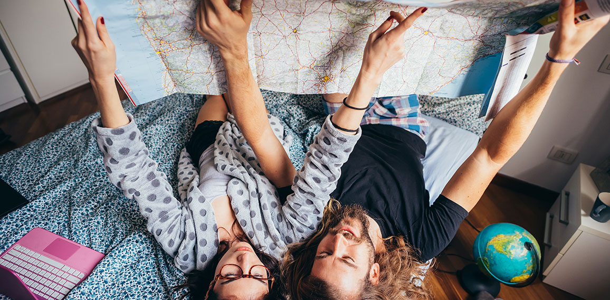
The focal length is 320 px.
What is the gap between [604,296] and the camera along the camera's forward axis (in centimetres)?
150

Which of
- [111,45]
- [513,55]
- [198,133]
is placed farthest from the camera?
[198,133]

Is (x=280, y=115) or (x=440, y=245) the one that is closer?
(x=440, y=245)

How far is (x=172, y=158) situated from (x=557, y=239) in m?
1.93

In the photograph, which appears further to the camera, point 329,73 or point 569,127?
point 569,127

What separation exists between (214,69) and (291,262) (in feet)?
2.33

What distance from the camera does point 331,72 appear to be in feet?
3.90

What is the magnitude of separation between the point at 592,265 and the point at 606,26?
1.09m

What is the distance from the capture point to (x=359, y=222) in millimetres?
1149

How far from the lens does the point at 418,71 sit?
121 centimetres

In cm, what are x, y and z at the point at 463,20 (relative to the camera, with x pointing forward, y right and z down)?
(105, 52, -42)

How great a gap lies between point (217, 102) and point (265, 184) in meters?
0.68

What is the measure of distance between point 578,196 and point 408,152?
903 mm

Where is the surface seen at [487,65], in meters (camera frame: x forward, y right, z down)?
(1.17, 0.66, -0.31)

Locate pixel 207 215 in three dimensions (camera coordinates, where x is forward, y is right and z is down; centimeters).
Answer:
(112, -34, 23)

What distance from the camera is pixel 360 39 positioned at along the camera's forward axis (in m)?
1.10

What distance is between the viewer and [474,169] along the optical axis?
113cm

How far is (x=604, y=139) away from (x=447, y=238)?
1227 mm

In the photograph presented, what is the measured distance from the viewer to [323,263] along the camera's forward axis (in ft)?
3.32

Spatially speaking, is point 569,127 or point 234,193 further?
point 569,127

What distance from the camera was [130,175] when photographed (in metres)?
0.93

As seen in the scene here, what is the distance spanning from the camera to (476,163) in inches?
44.3

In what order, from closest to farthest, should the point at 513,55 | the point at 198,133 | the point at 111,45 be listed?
1. the point at 111,45
2. the point at 513,55
3. the point at 198,133
